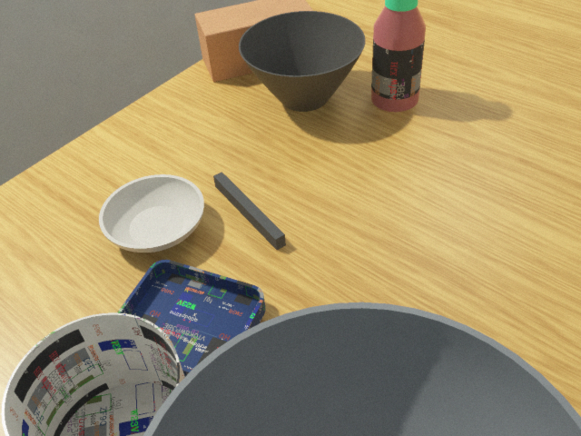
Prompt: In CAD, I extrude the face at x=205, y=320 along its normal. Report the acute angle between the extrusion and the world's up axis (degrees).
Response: Around 0 deg

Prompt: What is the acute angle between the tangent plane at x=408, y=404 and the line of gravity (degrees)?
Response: Around 39 deg

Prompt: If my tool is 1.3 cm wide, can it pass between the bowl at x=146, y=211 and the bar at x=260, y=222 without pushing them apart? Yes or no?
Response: Yes

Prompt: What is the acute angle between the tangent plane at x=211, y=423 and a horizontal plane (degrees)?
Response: Around 65 deg

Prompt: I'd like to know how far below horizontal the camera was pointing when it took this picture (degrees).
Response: Around 45 deg

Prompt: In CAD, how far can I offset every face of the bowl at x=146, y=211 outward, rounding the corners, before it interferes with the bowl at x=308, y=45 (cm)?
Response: Around 12.5 cm

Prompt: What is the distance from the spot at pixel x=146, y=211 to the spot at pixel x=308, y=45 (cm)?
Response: Around 25.7 cm

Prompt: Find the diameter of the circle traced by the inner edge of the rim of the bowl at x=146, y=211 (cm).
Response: Around 8.1 cm

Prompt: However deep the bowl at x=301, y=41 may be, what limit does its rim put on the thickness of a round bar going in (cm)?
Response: Around 12.0 cm

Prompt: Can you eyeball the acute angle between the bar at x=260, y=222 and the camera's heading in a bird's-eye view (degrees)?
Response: Around 32 deg

